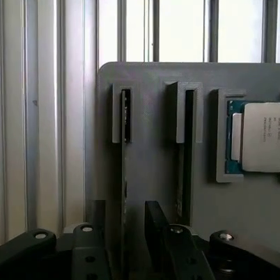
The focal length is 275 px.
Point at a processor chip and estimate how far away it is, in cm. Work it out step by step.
Location: (271, 136)
Edge pixels: (273, 172), (274, 102)
Span in the image = √((274 − 273)² + (172 − 102)²) = 70 px
Physical span ≈ 4.3 cm
Distance = focal length × physical span ÷ span in the image = 275 × 4.3 ÷ 70 = 16.9 cm
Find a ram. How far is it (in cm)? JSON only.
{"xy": [124, 163], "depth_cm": 16.1}
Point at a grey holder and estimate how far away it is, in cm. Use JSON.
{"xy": [152, 99], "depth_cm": 17.9}
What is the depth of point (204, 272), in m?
0.076
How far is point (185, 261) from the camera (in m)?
0.082
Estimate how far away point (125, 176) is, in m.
0.167
